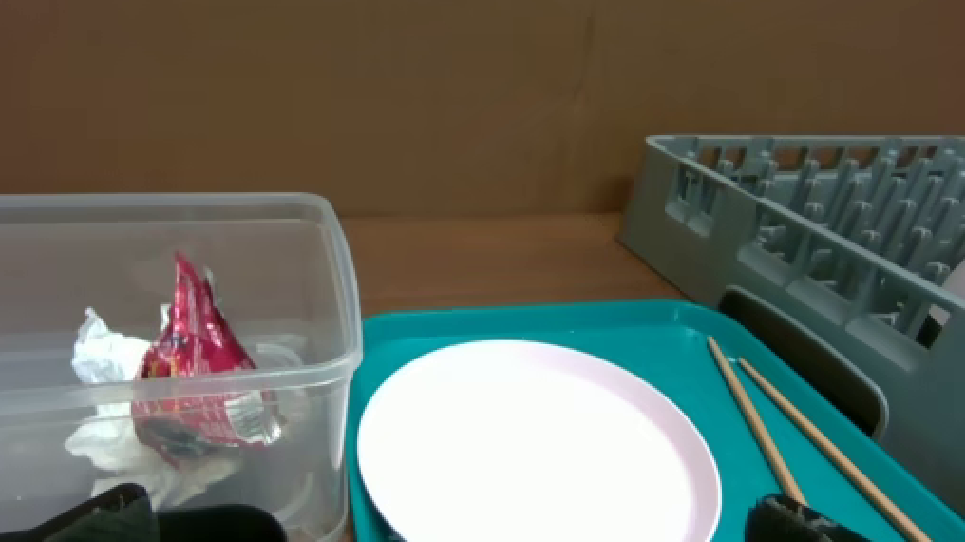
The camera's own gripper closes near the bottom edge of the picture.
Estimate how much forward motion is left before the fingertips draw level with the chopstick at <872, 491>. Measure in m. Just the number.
0.186

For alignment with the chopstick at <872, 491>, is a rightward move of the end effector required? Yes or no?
yes

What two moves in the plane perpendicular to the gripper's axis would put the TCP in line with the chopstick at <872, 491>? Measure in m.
right by 0.231 / down by 0.170

